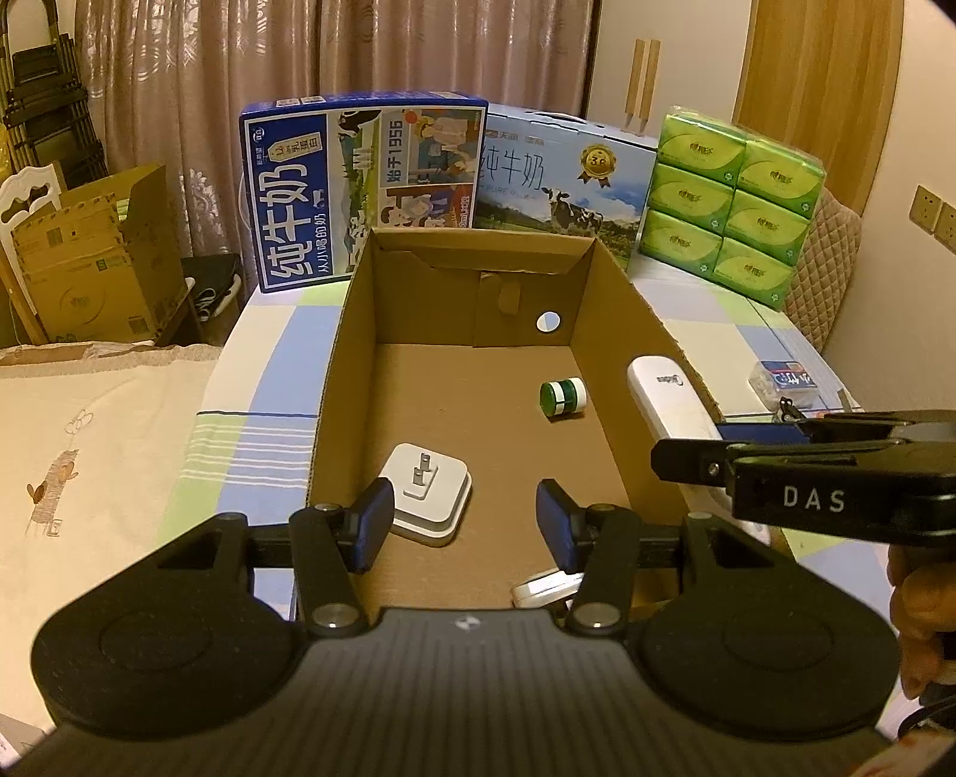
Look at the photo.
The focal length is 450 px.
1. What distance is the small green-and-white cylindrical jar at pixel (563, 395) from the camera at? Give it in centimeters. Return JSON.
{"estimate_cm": 38}
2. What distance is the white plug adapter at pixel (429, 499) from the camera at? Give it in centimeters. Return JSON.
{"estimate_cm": 29}
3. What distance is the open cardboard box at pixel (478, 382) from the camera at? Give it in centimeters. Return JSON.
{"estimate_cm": 42}
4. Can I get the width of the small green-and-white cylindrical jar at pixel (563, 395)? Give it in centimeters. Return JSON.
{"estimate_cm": 4}
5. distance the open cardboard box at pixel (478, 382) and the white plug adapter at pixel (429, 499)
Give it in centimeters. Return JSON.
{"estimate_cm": 16}
